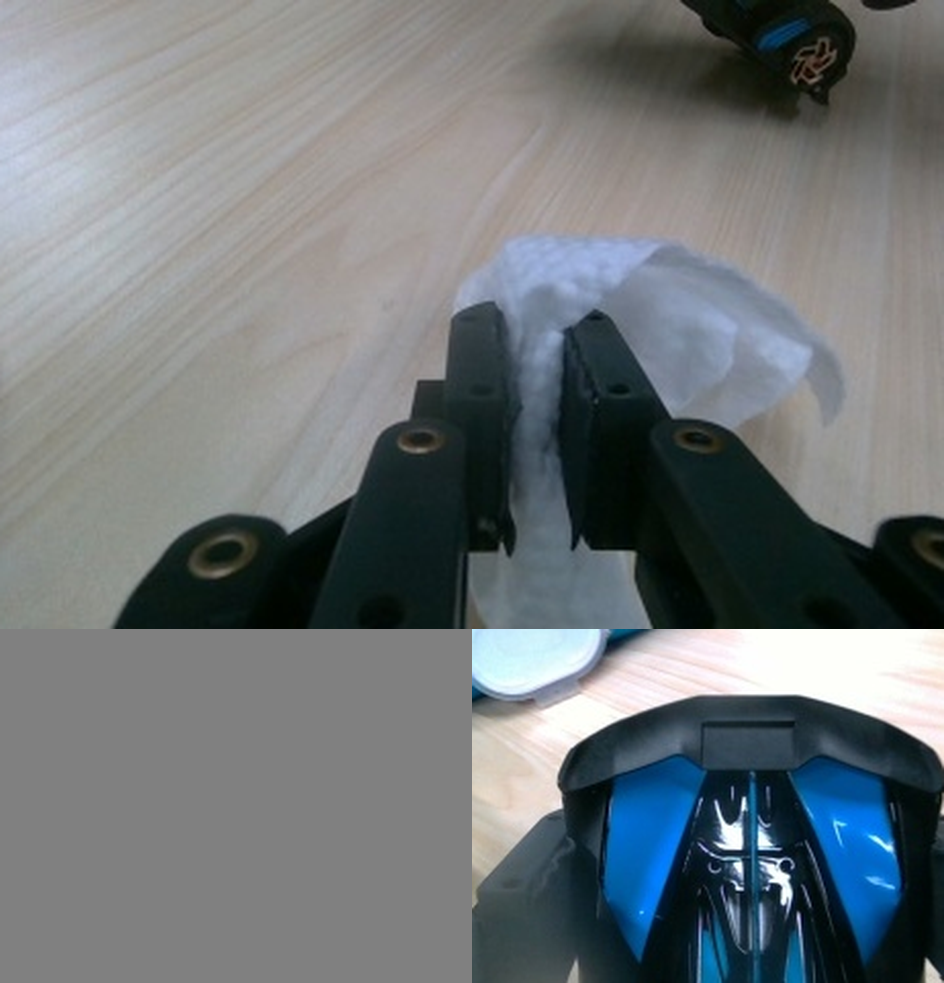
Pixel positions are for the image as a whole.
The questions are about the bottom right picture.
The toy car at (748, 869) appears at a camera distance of 7.8 cm.
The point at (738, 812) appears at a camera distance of 7.8 cm.
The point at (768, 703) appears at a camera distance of 7.7 cm.
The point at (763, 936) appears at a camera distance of 7.9 cm.
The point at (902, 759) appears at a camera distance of 7.6 cm.
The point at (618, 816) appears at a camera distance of 7.6 cm.
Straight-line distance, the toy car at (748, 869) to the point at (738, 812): 1.0 cm.
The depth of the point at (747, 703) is 7.8 cm.
